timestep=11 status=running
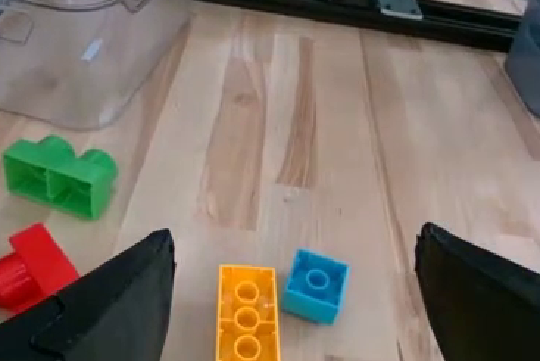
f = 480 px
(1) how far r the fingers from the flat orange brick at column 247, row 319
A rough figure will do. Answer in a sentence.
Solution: The separation between the fingertips and the flat orange brick at column 247, row 319 measures 16 centimeters.
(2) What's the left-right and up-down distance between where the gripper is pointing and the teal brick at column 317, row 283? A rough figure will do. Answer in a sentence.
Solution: In the plane at right angles to the fingers, the tool must move to align with the teal brick at column 317, row 283 by 2 centimeters to the right and 10 centimeters down.
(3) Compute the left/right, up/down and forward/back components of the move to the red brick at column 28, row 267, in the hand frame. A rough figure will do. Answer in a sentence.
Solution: Getting the fingertips onto the red brick at column 28, row 267 requires moving 13 centimeters to the left, 8 centimeters down and 12 centimeters forward.
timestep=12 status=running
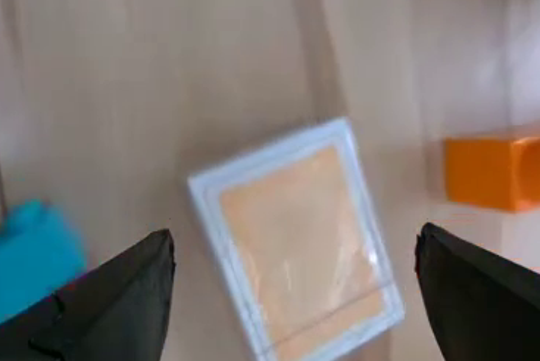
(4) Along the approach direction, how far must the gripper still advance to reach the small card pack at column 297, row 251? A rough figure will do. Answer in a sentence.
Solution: Ignoring sideways offset, the small card pack at column 297, row 251 is ahead of the fingertips along the tool axis by 7 centimeters.
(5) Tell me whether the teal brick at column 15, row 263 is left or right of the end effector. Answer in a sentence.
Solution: Measured against the claw, the teal brick at column 15, row 263 lies left.
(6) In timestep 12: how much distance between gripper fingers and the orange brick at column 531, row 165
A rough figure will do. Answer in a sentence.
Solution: The distance from the fingertips to the orange brick at column 531, row 165 is 13 centimeters.
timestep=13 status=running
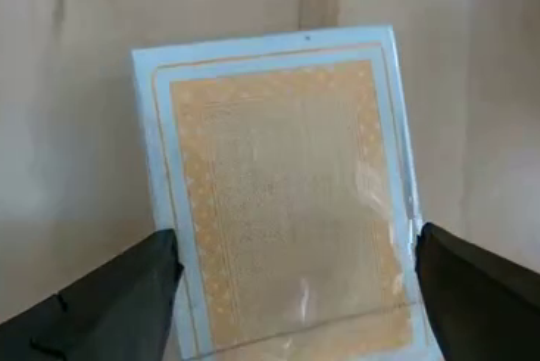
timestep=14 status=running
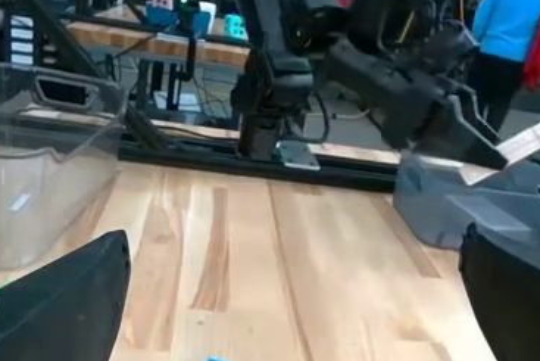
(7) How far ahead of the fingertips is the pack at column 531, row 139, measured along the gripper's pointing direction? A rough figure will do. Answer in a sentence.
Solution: The axial distance from the jaws to the pack at column 531, row 139 is 34 centimeters.
